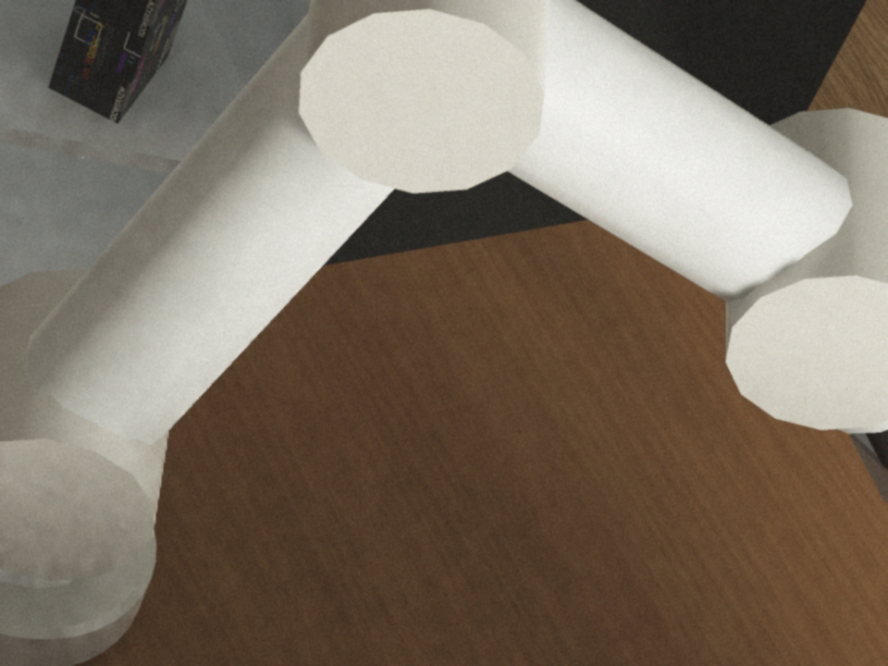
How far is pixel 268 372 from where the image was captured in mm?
1880

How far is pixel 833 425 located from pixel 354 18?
13.79 inches

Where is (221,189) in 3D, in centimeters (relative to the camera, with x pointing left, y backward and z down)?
(9.8, -149.9, -6.3)

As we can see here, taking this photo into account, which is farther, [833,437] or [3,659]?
[833,437]

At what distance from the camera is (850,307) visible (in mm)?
1542

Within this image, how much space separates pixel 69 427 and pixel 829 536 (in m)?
0.525

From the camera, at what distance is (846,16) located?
136.00 inches

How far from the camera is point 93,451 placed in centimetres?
158.5

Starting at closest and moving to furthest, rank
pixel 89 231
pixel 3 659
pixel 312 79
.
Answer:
pixel 312 79, pixel 3 659, pixel 89 231

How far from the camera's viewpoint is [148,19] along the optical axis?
262.4 cm

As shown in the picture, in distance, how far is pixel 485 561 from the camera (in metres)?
1.837

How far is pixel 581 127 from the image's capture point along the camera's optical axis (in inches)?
57.58

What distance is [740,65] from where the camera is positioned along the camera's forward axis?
3350 mm

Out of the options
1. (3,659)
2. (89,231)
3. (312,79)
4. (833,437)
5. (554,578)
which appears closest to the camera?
(312,79)

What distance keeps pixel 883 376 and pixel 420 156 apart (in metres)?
0.271

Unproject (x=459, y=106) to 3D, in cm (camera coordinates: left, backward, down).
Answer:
(-0.6, -141.5, -9.4)

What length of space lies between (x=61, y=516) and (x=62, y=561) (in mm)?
34

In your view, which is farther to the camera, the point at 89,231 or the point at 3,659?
the point at 89,231

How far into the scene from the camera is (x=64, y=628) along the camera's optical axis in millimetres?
1677

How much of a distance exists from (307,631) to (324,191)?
36.2 centimetres

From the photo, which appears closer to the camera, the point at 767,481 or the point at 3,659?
the point at 3,659

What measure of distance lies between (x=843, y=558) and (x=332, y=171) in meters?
0.564

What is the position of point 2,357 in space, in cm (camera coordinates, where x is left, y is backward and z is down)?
(21.1, -162.7, 1.2)
